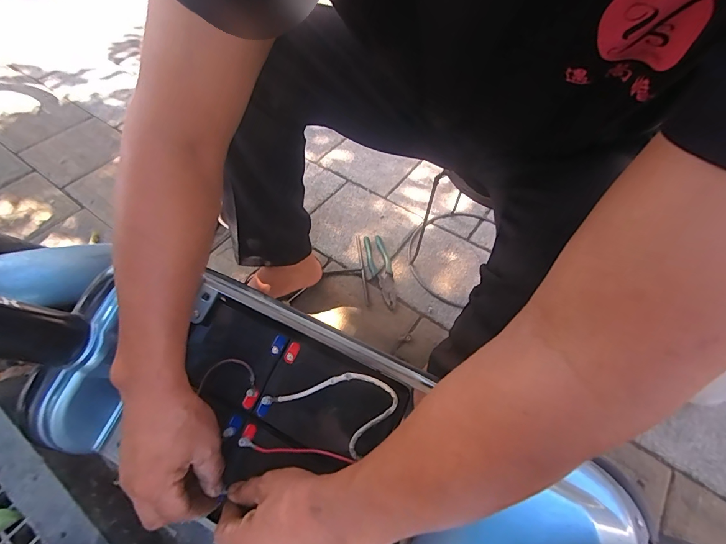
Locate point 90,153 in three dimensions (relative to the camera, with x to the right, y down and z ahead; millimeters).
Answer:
(-809, -353, 1061)

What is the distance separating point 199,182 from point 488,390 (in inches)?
11.68

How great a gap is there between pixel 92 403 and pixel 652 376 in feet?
1.597

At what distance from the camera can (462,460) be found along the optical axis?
0.200m

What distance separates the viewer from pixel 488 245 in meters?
0.879

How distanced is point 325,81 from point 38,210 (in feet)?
2.941

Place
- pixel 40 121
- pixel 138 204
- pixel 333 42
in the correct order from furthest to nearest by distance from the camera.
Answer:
pixel 40 121 → pixel 333 42 → pixel 138 204

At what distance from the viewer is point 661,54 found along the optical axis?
18.1cm

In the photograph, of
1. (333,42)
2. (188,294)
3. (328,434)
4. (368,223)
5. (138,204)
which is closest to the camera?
(138,204)

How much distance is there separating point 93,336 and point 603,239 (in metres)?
0.441

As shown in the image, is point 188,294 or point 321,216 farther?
point 321,216

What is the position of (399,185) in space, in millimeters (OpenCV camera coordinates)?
(103, -243, 1008)

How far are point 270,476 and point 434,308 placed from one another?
0.518 meters

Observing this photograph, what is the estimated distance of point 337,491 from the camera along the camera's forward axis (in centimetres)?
28.0

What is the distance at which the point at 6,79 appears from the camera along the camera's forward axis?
1.265 m

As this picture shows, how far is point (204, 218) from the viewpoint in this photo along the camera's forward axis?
13.62 inches

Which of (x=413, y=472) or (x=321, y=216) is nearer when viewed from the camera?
(x=413, y=472)

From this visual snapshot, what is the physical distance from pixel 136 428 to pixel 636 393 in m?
0.370

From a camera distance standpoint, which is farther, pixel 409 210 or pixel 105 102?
pixel 105 102

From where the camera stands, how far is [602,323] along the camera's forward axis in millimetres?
157

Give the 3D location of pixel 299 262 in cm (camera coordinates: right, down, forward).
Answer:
(-13.0, -1.8, 72.7)

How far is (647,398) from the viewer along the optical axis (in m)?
0.153

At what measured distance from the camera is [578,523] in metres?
0.281
